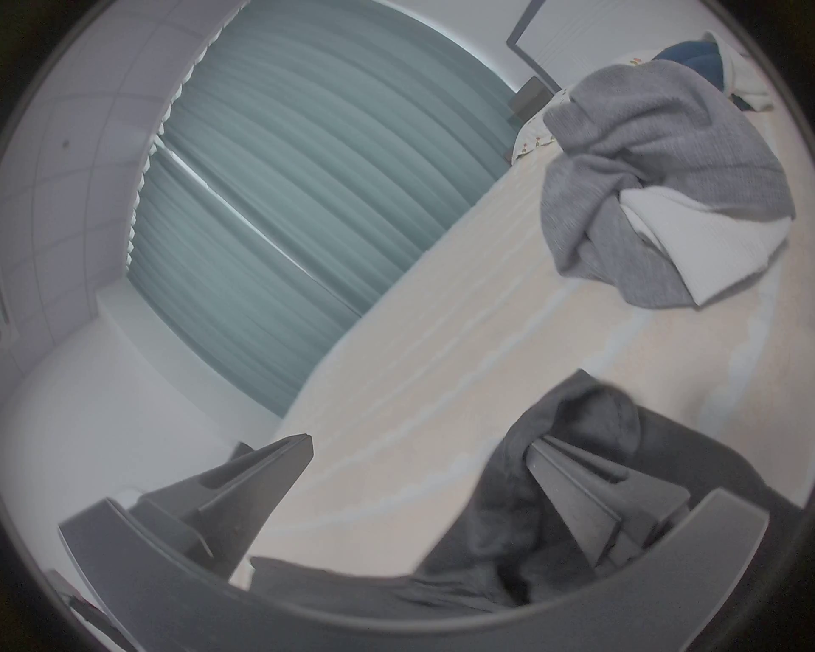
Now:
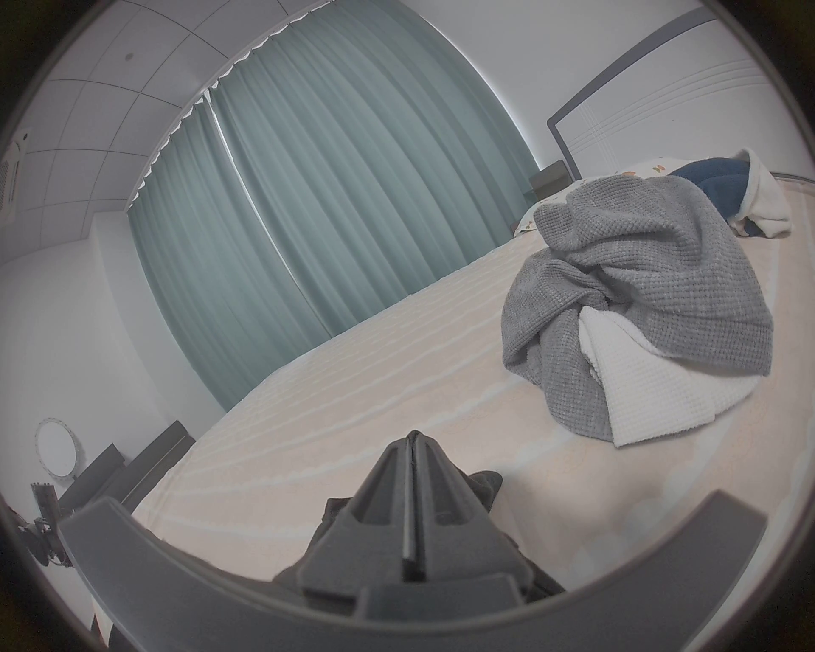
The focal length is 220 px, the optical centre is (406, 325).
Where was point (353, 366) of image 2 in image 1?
[397, 331]
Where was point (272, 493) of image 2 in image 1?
[360, 471]
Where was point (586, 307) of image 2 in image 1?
[624, 190]
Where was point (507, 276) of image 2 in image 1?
[522, 200]
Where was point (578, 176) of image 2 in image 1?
[556, 87]
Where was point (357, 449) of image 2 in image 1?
[436, 398]
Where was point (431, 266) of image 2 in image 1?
[438, 219]
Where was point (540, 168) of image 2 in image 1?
[515, 91]
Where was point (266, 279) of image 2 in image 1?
[281, 283]
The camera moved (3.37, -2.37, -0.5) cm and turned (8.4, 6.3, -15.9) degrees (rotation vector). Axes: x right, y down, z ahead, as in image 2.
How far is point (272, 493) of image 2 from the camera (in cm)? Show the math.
In image 1: (360, 471)
Lens distortion: too large to triangulate
Depth ≈ 19.8 cm
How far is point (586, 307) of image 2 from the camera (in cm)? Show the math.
In image 1: (624, 190)
Lens distortion: too large to triangulate
Depth ≈ 13.9 cm
